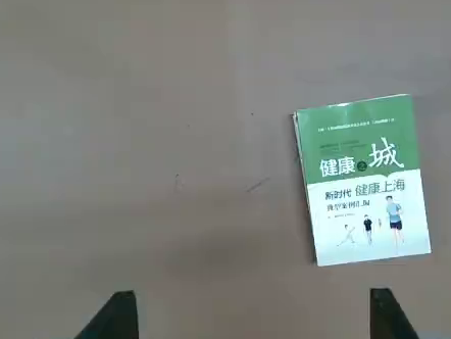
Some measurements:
The width across the book at (357, 146) works out to 172 mm.
